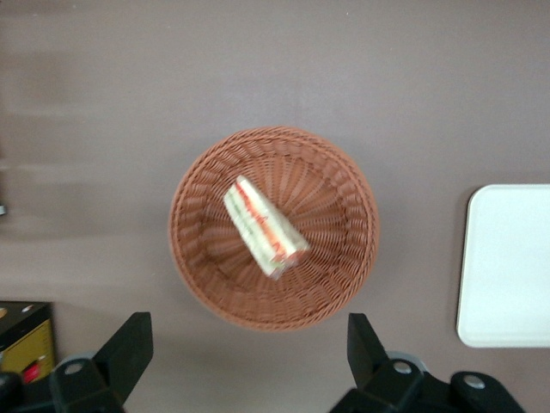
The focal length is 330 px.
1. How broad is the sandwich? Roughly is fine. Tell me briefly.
Around 0.06 m, I'd say.
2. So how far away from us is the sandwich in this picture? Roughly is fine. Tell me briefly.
0.42 m.
